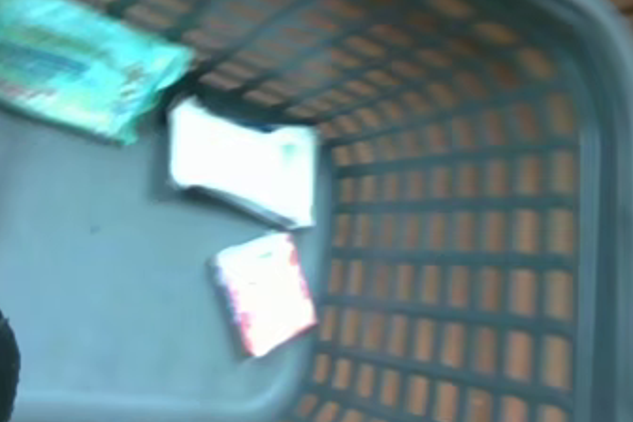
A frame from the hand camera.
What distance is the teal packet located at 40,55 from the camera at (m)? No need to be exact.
about 0.34 meters

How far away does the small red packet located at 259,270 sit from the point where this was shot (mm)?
about 429 millimeters

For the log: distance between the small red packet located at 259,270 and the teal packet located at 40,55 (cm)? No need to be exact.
about 20 centimeters

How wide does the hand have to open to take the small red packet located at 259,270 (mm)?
about 56 millimeters

